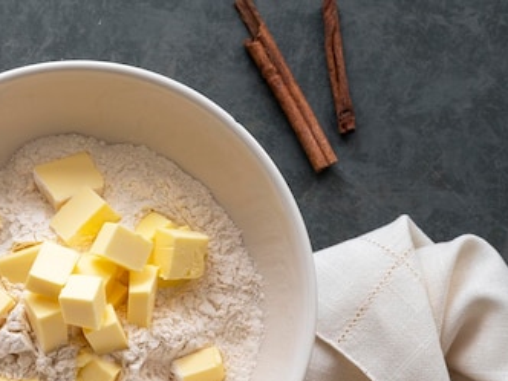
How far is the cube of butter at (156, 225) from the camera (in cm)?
80.2
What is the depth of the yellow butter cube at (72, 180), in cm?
81.4
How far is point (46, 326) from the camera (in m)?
0.767
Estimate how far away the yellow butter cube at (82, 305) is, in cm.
75.3
